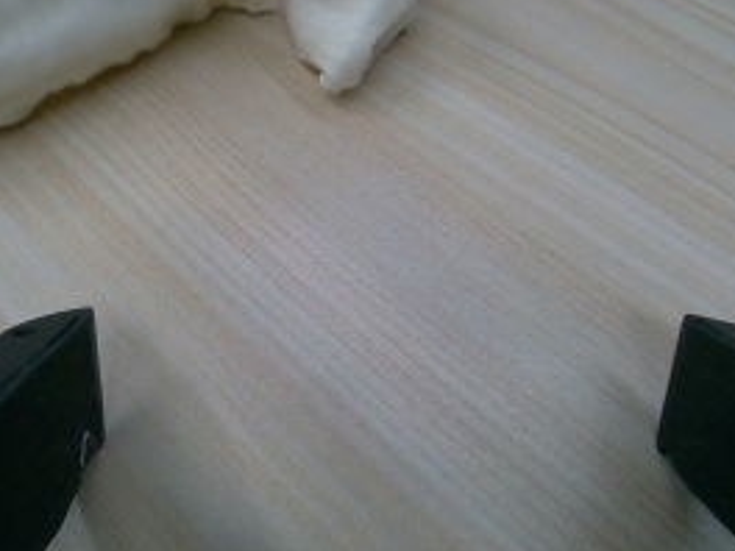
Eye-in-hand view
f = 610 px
Need depth of the point at <251, 237> from the camera.
Answer:
11.5 centimeters.
Find the distance between the point at <416, 87> and the camera.
Answer:
13.7 centimeters.
Could you estimate how far the point at <148, 385> is from the camera?
Answer:
10.0 centimeters.
Compute the norm of the vector from the point at <148, 15> to the point at <251, 237>.
Answer:
5.6 centimeters.
Depth estimate for the point at <4, 221>, please.
Answer:
11.4 centimeters.
What's the z-distance of the point at <705, 29> from the camera?
Answer:
15.1 centimeters.
